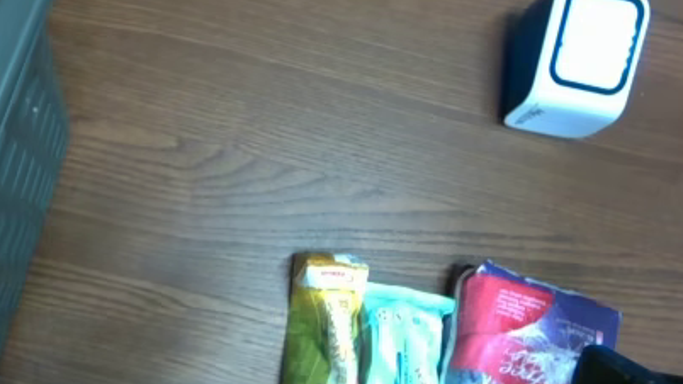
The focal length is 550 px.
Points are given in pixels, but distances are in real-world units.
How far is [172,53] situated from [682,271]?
20.53 inches

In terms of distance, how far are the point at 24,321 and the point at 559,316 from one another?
0.422 m

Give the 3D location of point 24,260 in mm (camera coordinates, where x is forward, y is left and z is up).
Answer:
(363, 222, -49)

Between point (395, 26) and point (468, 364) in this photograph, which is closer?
point (468, 364)

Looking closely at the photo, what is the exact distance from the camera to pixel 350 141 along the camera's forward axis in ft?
1.638

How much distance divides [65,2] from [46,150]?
0.185 m

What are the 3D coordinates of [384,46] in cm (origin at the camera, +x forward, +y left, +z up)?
(52.2, -3.9, 13.6)

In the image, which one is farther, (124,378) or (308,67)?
(308,67)

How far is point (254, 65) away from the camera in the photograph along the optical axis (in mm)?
485

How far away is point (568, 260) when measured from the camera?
0.540 meters

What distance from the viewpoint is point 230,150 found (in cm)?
46.8

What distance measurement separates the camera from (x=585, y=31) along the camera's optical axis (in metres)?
0.489

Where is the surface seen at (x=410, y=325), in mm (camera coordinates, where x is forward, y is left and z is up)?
(461, -54, -108)

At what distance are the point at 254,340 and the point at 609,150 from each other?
0.387 m

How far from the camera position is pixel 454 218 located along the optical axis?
0.516m

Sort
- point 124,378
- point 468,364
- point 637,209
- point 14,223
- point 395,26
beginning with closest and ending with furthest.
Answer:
point 14,223 → point 124,378 → point 468,364 → point 395,26 → point 637,209

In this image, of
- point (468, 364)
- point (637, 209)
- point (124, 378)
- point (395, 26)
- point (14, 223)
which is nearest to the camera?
point (14, 223)

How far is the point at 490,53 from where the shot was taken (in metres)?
0.551

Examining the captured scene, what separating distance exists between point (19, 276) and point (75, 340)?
0.078 m

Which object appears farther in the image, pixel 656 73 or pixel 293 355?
pixel 656 73

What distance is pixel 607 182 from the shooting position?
564 mm

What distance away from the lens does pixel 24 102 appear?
0.826 ft

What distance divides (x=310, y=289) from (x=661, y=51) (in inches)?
17.70
